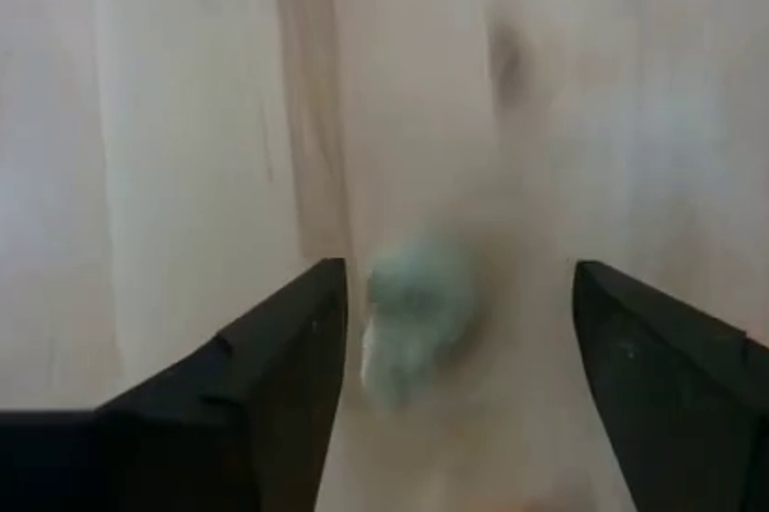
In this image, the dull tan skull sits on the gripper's left.
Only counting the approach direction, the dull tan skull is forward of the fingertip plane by 0.01 meters.
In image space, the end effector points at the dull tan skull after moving down.
